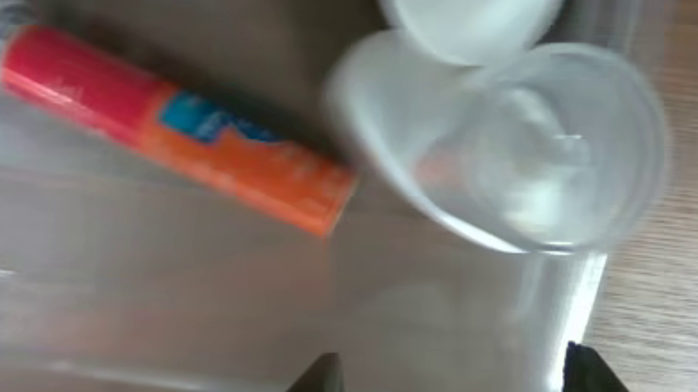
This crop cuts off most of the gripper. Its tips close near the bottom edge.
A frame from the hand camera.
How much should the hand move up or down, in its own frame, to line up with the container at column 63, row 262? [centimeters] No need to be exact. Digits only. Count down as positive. 7
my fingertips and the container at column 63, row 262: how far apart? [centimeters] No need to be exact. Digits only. 23
